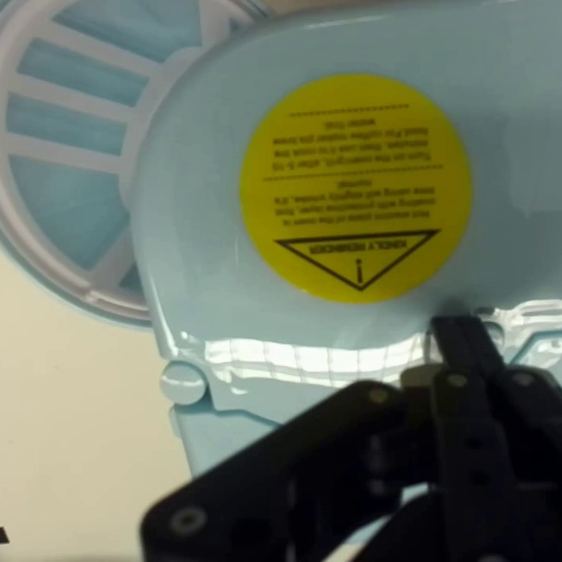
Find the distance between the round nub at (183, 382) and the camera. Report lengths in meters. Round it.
Roughly 0.20 meters
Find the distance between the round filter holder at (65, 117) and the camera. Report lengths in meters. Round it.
Roughly 0.19 meters
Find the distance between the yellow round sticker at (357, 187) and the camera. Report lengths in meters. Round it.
Roughly 0.17 meters
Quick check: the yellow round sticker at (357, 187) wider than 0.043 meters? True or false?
True
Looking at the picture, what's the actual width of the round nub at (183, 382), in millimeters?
Roughly 16 millimeters
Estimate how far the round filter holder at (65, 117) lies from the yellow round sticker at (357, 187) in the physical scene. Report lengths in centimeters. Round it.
Roughly 10 centimeters
